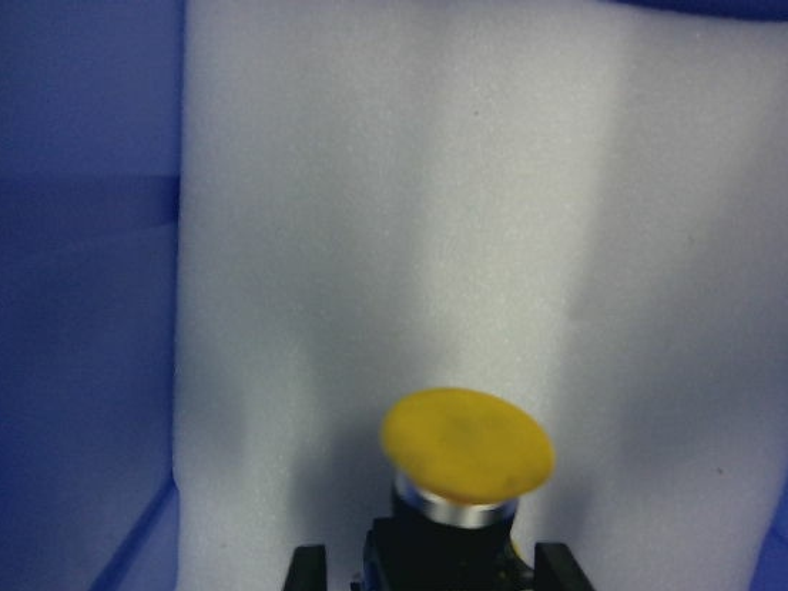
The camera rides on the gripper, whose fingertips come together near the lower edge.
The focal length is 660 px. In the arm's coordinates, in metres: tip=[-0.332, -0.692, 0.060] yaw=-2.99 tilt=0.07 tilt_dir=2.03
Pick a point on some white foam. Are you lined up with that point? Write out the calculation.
White foam: at (553, 205)
Going straight down, the gripper lands at: (429, 580)
Error right in the picture ≈ 0.036 m
Error up in the picture ≈ 0.089 m
Picture right, in the arm's axes = (cos(yaw), sin(yaw)) = (cos(-2.99), sin(-2.99)) = (-0.989, -0.151)
Picture up, in the arm's axes = (-sin(yaw), cos(yaw)) = (0.151, -0.989)
Move = error right × picture right + error up × picture up = 0.036 × (-0.989, -0.151) + 0.089 × (0.151, -0.989) = (-0.022, -0.093) m
Goal = tip + move = (-0.332, -0.692) + (-0.022, -0.093) = (-0.354, -0.785) m
Length of the move = √((-0.022)² + (-0.093)²) = 0.096 m
Lined up (within 0.02 m)? 0.096 ≥ 0.02, so no
